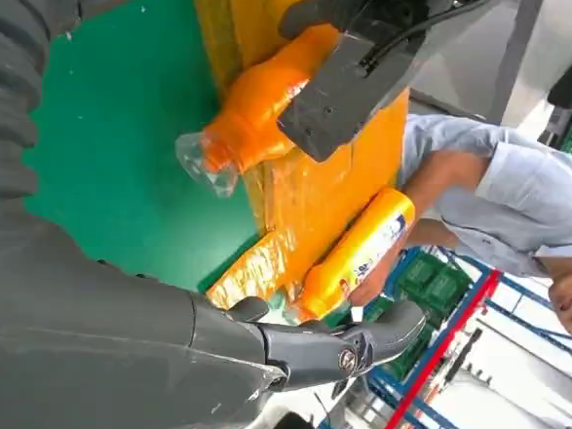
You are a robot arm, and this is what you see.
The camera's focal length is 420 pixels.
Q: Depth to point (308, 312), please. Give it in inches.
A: Roughly 24.5in.
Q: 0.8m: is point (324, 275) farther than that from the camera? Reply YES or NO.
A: NO
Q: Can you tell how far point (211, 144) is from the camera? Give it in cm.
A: Depth: 33.5cm.
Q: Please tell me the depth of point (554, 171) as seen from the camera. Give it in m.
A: Roughly 0.725m from the viewpoint.
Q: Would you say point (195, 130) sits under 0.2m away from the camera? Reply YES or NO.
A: NO
